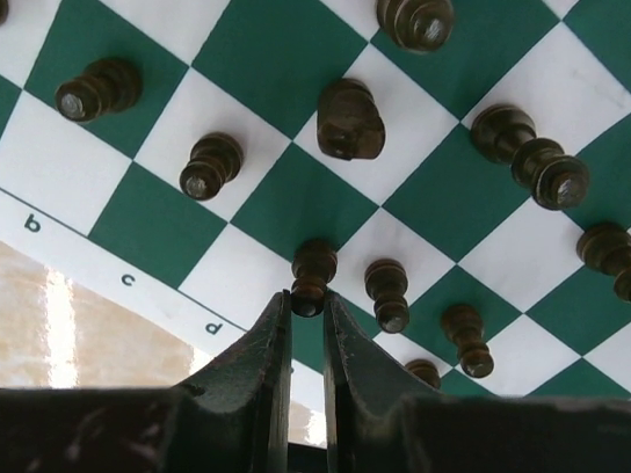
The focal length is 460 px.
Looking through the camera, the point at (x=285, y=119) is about 0.14m away.
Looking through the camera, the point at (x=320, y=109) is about 0.13m away.
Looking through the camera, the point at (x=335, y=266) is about 0.16m away.
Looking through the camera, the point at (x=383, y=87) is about 0.14m away.
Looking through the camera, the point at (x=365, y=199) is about 0.15m away.
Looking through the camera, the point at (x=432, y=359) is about 0.19m away.
